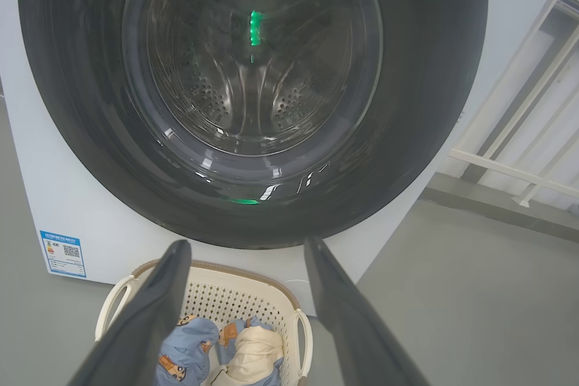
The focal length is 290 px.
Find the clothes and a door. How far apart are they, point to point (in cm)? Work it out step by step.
Clothes: at (186, 356), depth ≈ 41.3 cm
Door: at (116, 166), depth ≈ 36.7 cm
Difference across the image ≈ 27.8 cm
Depth difference = 41.3 - 36.7 = 4.6 cm
Distance = sqrt(difference across the image^2 + depth difference^2) = sqrt(27.8^2 + 4.6^2) = 28.2 cm
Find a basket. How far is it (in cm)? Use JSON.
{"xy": [209, 274], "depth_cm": 51.2}
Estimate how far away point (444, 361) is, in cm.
60.8
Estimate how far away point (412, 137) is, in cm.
33.3
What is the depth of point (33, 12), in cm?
26.8
